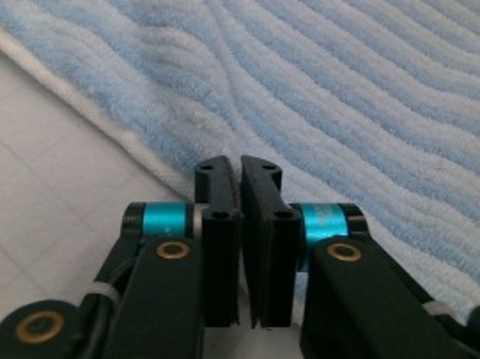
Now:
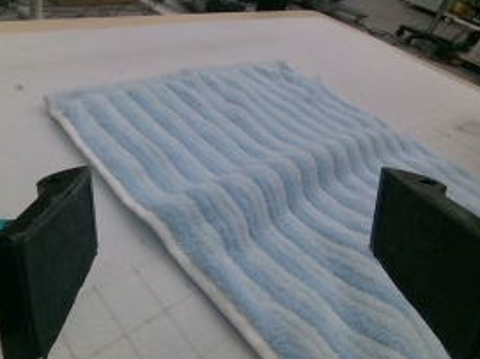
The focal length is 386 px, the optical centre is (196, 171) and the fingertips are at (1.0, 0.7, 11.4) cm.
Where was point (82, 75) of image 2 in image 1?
out of view
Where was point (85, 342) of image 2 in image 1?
out of view
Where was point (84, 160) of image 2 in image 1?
out of view
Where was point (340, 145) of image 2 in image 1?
out of view
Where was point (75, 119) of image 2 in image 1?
out of view
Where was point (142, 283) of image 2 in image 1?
out of view
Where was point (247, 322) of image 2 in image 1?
[3, 33]
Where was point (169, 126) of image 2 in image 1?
out of view
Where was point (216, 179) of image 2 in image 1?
out of view
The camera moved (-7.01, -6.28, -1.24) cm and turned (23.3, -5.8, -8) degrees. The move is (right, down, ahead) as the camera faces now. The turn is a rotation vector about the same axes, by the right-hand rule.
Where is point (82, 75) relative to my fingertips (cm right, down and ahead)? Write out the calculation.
In image 1: out of view, so can't triangulate
Depth ≈ 30.4 cm
Right of the camera ≈ -9.1 cm
Down from the camera ≈ -7.7 cm
Offset = (right, down, depth) − fingertips = (-9.1, -7.7, 30.4) − (1.0, 0.7, 11.4) = (-10.1, -8.4, 19.0) cm
Would closing now pinch that exact spot? no
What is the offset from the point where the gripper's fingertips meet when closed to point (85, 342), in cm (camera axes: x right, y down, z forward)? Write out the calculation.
In image 1: out of view, so can't triangulate
Depth ≈ 14.5 cm
Right of the camera = (x − centre x) × depth / focal length = (85 − 196) × 14.5 / 386 = -4.2 cm
Down from the camera = (y − centre y) × depth / focal length = (342 − 171) × 14.5 / 386 = 6.4 cm
Offset = (right, down, depth) − fingertips = (-4.2, 6.4, 14.5) − (1.0, 0.7, 11.4) = (-5.2, 5.7, 3.1) cm
Would closing now pinch that exact spot? no
